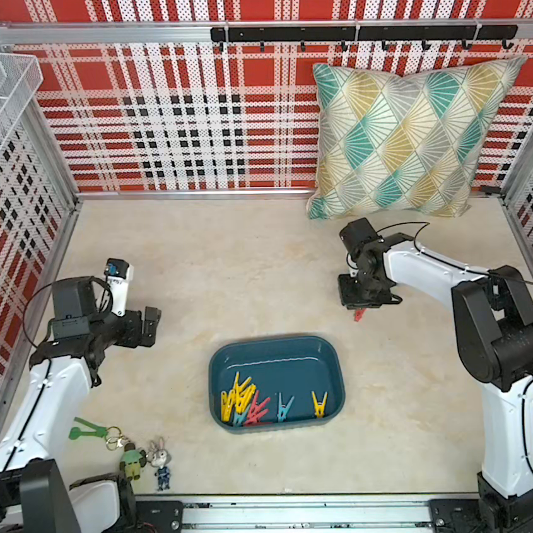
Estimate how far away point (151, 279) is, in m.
1.093
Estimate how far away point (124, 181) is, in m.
1.267
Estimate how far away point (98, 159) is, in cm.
121.1
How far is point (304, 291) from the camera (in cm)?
105.8
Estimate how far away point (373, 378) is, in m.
0.923
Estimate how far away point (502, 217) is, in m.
1.196
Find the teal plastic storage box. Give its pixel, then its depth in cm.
(311, 363), 93.3 cm
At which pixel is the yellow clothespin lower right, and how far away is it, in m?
(319, 407), 0.866 m
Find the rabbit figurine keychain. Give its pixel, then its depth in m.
(159, 458), 0.798 m
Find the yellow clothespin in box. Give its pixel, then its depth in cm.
(238, 398), 86.7 cm
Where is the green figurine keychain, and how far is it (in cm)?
(135, 458), 80.7 cm
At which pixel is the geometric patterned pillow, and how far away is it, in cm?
(409, 142), 95.6 cm
